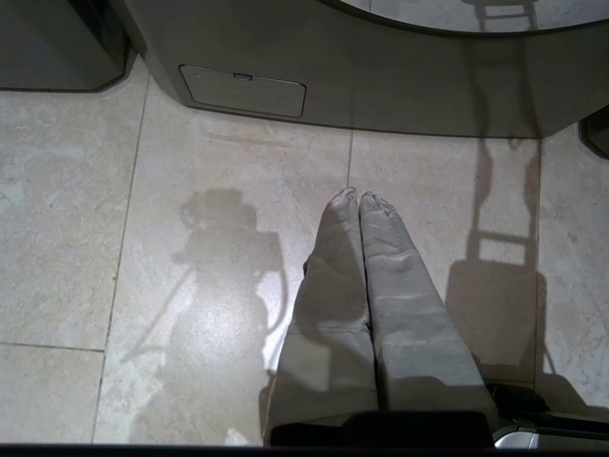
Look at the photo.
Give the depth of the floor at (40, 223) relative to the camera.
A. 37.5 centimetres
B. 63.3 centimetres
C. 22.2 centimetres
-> B
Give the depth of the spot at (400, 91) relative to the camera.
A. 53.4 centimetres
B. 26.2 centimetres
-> A
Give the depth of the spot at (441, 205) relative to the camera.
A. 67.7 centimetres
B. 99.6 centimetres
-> A
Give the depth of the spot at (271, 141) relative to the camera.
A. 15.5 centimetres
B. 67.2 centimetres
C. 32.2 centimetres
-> B
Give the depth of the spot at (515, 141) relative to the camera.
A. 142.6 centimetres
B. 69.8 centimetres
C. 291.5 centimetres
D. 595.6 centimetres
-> B
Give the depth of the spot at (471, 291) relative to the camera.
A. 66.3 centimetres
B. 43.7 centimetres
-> A
